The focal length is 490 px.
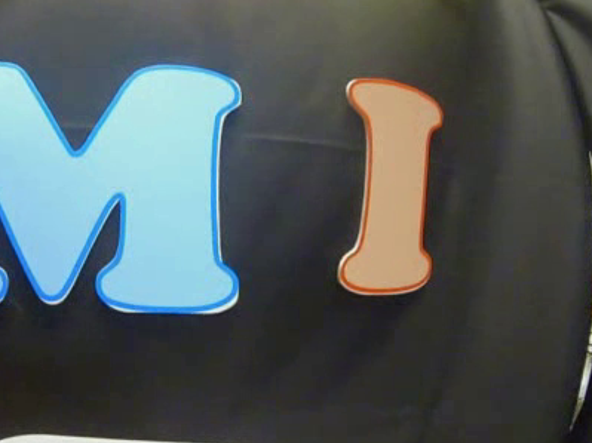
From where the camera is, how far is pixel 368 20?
584 mm

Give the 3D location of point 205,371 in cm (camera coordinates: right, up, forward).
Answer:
(-8.9, -17.4, 45.8)

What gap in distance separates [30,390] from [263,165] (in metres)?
0.357

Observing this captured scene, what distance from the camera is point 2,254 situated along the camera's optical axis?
0.376 meters

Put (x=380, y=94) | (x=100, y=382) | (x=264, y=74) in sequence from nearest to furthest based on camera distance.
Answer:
(x=100, y=382), (x=264, y=74), (x=380, y=94)

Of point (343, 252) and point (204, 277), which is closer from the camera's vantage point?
point (204, 277)

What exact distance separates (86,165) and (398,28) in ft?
1.531

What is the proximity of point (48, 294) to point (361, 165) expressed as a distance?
1.214 ft

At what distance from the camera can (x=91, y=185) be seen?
40.9cm

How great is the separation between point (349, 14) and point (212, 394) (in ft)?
1.829

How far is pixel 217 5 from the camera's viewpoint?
506mm

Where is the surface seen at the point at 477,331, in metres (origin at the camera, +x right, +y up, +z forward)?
(0.254, -0.144, 0.598)

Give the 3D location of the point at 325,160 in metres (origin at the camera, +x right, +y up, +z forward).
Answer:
(0.036, 0.075, 0.521)

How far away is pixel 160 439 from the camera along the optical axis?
44.1 cm

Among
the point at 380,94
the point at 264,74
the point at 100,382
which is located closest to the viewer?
the point at 100,382

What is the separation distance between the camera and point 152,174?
43.1cm

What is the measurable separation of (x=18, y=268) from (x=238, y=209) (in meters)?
0.225

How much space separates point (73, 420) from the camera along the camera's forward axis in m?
0.403

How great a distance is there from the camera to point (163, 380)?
440 mm

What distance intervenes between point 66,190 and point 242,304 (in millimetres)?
215

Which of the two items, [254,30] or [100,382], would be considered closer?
[100,382]

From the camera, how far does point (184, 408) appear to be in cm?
45.0
